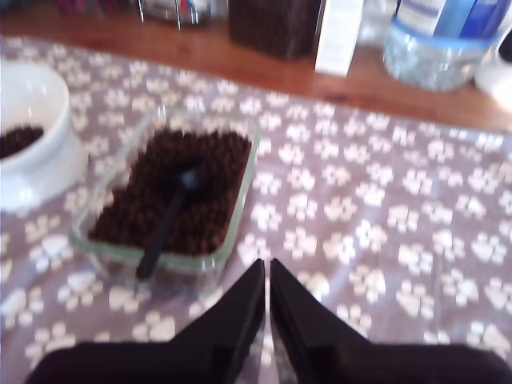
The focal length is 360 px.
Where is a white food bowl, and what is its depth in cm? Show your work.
Position in the image: (38, 172)
Endpoints: (43, 202), (44, 66)
Size in pixels = sqrt((44 - 43)**2 + (202 - 66)**2) = 136 px
Physical size ~ 13.4 cm
Depth = focal length * physical size / size in pixels = 360 * 13.4 / 136 = 35.5 cm
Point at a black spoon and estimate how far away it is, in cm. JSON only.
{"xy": [187, 179], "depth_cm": 31.0}
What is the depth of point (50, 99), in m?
0.357
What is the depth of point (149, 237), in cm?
27.6
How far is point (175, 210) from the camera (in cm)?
28.4
